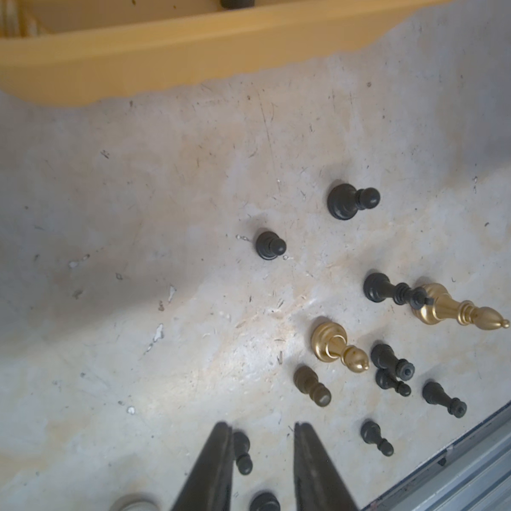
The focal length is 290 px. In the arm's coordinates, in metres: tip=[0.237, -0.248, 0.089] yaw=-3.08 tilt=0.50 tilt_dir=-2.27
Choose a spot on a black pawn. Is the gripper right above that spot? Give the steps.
Black pawn: pixel (242, 452)
Going straight down, the gripper lands at: (206, 346)
Error right in the image ~ 0.019 m
Error up in the image ~ -0.062 m
Image right, in the arm's axes = (cos(yaw), sin(yaw)) = (cos(-3.08), sin(-3.08)) = (-0.998, -0.062)
Image up, in the arm's axes = (-sin(yaw), cos(yaw)) = (0.062, -0.998)
Move = error right * image right + error up * image up = 0.019 * (-0.998, -0.062) + (-0.062) * (0.062, -0.998) = (-0.023, 0.061) m
Goal = tip + move = (0.237, -0.248) + (-0.023, 0.061) = (0.214, -0.187) m
Length of the move = sqrt((-0.023)**2 + 0.061**2) = 0.065 m
Lined up (within 0.02 m)? 0.065 >= 0.02, so no
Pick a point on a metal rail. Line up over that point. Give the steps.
Metal rail: pixel (499, 441)
Going straight down, the gripper lands at: (206, 346)
Error right in the image ~ 0.275 m
Error up in the image ~ -0.123 m
Image right, in the arm's axes = (cos(yaw), sin(yaw)) = (cos(-3.08), sin(-3.08)) = (-0.998, -0.062)
Image up, in the arm's axes = (-sin(yaw), cos(yaw)) = (0.062, -0.998)
Move = error right * image right + error up * image up = 0.275 * (-0.998, -0.062) + (-0.123) * (0.062, -0.998) = (-0.282, 0.106) m
Goal = tip + move = (0.237, -0.248) + (-0.282, 0.106) = (-0.045, -0.142) m
Length of the move = sqrt((-0.282)**2 + 0.106**2) = 0.301 m
Lined up already (within 0.02 m)? 0.301 >= 0.02, so no
